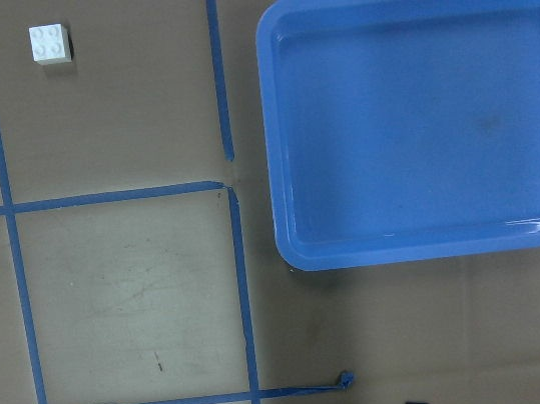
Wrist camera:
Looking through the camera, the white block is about 47 cm away.
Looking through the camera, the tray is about 48 cm away.
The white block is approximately 4 cm in width.
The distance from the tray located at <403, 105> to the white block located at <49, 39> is 37 cm.
